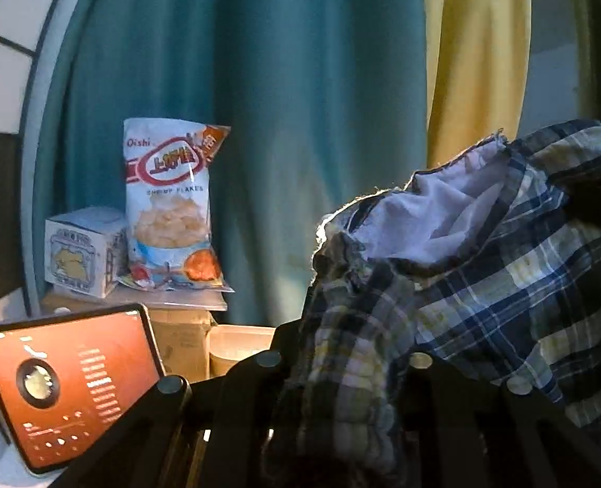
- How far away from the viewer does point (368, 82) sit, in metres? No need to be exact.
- 0.48 m
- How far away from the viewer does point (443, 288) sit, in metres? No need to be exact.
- 0.12 m
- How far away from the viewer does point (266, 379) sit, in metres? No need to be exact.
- 0.08 m
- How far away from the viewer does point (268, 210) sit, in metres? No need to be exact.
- 0.56 m
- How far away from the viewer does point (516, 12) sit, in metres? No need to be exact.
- 0.42 m
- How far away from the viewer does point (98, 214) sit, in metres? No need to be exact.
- 0.50 m
